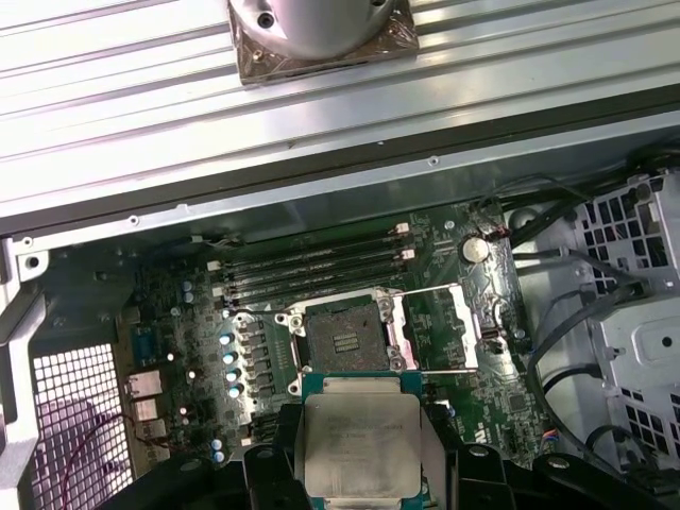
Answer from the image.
the spot at pixel column 482, row 97 to the cpu near column 360, row 453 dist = 12 inches
the cpu near column 360, row 453 range from camera = 6 inches
distance from the spot at pixel column 282, row 472 to the spot at pixel column 405, row 203 = 9 inches
depth reading for the brownish square plate near column 254, row 68 = 14 inches
farther of the spot at pixel column 482, row 97 and the spot at pixel column 306, row 445 = The spot at pixel column 482, row 97
